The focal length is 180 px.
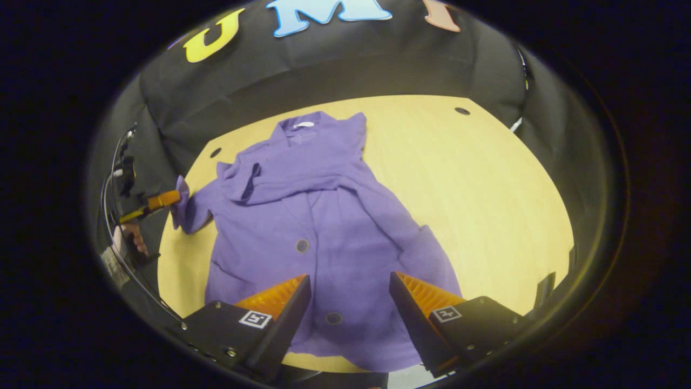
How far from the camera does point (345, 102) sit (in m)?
0.497

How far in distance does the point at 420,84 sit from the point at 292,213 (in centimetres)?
63.4

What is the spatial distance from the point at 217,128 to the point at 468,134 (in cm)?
88.9

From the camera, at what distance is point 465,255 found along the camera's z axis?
18.1 centimetres

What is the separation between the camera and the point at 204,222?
11.37 inches

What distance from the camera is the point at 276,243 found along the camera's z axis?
23.2 centimetres

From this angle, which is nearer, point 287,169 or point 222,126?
point 287,169

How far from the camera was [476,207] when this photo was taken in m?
0.220

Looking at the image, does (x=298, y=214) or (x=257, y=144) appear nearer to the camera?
(x=298, y=214)

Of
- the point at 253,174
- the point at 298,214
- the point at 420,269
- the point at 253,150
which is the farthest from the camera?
the point at 253,150

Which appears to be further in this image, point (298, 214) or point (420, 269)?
point (298, 214)

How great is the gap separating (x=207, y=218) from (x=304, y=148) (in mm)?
283

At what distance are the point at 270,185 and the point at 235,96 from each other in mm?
485

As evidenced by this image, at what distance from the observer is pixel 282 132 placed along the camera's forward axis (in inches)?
14.72

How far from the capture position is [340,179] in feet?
0.882

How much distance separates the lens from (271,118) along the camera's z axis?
0.518 meters

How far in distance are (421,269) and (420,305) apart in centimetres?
11.1

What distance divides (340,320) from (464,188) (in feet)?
0.960

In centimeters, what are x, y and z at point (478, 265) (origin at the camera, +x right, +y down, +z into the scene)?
(18.0, 10.2, 16.7)

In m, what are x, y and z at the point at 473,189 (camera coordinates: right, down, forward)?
(0.220, -0.019, 0.241)

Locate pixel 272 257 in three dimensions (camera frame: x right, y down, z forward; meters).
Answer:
(-0.106, 0.096, 0.218)

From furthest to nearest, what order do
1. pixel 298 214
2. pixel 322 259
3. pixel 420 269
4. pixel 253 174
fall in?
pixel 253 174 → pixel 298 214 → pixel 322 259 → pixel 420 269

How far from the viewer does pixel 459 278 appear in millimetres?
166
